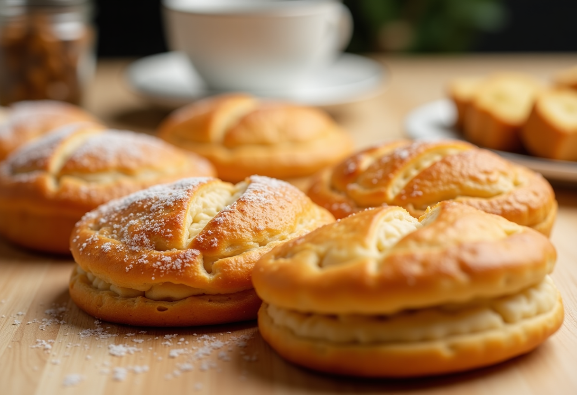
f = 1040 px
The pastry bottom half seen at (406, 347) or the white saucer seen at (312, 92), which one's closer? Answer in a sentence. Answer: Checking the white saucer seen at (312, 92) against the pastry bottom half seen at (406, 347), the one with less depth is the pastry bottom half.
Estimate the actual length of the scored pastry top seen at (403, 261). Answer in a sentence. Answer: The overall length of the scored pastry top seen at (403, 261) works out to 3.7 in.
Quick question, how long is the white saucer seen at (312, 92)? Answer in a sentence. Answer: Physically, the white saucer seen at (312, 92) is about 6.8 in in length.
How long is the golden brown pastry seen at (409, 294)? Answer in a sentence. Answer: Judging from the image, the golden brown pastry seen at (409, 294) is about 3.5 in long.
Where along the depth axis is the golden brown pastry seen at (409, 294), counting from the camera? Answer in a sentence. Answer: The golden brown pastry seen at (409, 294) sits 12.2 in from the camera.
